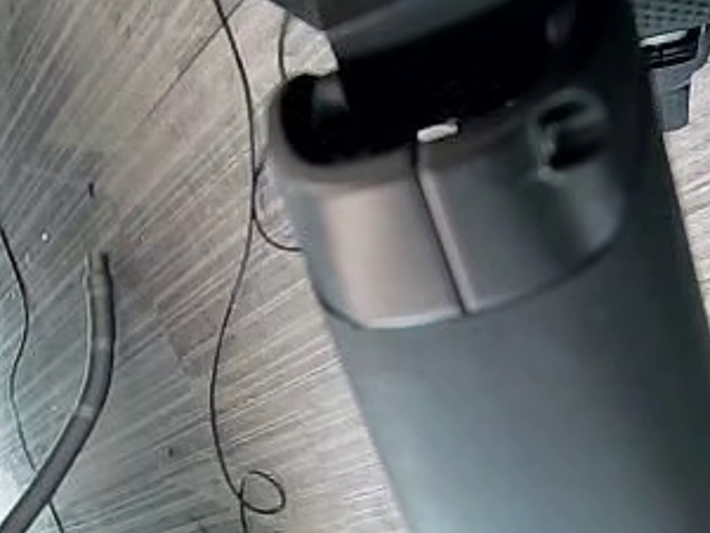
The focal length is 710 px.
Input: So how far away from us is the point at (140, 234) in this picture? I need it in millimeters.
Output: 926 mm from the camera.
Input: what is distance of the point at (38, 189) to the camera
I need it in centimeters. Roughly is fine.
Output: Looks like 108 cm.
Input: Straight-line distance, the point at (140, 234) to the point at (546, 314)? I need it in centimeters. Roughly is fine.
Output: About 92 cm, straight-line.
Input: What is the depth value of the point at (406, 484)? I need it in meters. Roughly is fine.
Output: About 0.06 m from the camera.
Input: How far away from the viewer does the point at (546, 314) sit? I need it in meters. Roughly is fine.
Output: Approximately 0.05 m.
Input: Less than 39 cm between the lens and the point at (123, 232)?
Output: Nope.
